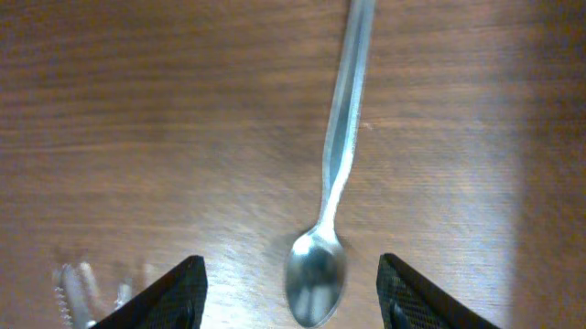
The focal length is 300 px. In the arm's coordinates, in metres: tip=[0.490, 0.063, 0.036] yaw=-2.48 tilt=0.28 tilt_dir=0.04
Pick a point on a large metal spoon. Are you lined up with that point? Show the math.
Large metal spoon: pixel (316, 263)
Where the gripper would land: (313, 214)
Gap right in the image ≈ 0.003 m
Gap up in the image ≈ -0.026 m
Image right, in the arm's axes = (cos(yaw), sin(yaw)) = (cos(-2.48), sin(-2.48)) = (-0.789, -0.614)
Image up, in the arm's axes = (-sin(yaw), cos(yaw)) = (0.614, -0.789)
Move = gap right * image right + gap up * image up = 0.003 * (-0.789, -0.614) + (-0.026) * (0.614, -0.789) = (-0.018, 0.019) m
Target = tip + move = (0.490, 0.063) + (-0.018, 0.019) = (0.472, 0.082) m
Length of the move = sqrt((-0.018)^2 + 0.019^2) = 0.026 m
Lined up (within 0.02 m)? 0.026 >= 0.02, so no
